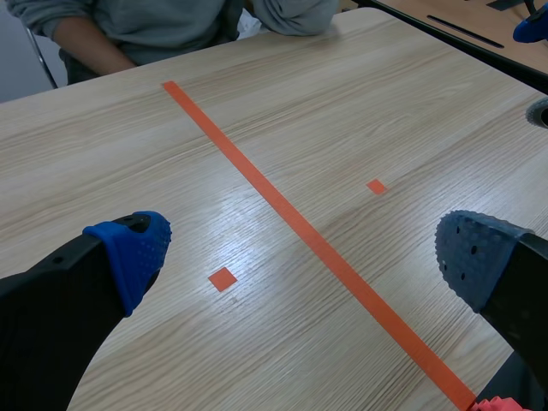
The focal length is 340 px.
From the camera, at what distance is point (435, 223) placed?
14.85 inches

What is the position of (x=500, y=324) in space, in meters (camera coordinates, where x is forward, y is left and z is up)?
(0.088, -0.059, -0.030)

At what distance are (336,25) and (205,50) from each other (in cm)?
27.5

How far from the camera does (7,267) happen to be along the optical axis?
0.306m

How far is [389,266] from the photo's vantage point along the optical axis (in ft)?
1.114

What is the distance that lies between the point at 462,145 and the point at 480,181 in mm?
68

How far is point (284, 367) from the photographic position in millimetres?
274

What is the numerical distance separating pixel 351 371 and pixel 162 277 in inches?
7.32

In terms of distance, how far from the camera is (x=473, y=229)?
0.306 ft

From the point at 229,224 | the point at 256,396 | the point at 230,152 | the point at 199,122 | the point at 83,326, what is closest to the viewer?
the point at 83,326

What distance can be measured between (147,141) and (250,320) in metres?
0.262

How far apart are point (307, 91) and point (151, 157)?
256 mm

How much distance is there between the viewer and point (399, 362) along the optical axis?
0.930 feet

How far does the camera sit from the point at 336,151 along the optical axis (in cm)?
43.6

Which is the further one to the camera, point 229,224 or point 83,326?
point 229,224

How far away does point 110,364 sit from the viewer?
0.265 m

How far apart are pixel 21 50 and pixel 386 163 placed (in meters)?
0.974

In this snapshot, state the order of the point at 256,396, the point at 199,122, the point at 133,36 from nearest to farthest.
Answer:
the point at 256,396, the point at 199,122, the point at 133,36

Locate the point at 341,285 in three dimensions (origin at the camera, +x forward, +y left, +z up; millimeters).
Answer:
(322, -61, -70)

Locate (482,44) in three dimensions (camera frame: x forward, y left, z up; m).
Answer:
(0.680, -0.420, 0.345)

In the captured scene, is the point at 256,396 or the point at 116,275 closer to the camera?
the point at 116,275

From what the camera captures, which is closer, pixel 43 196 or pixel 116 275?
pixel 116 275

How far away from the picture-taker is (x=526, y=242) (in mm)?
80
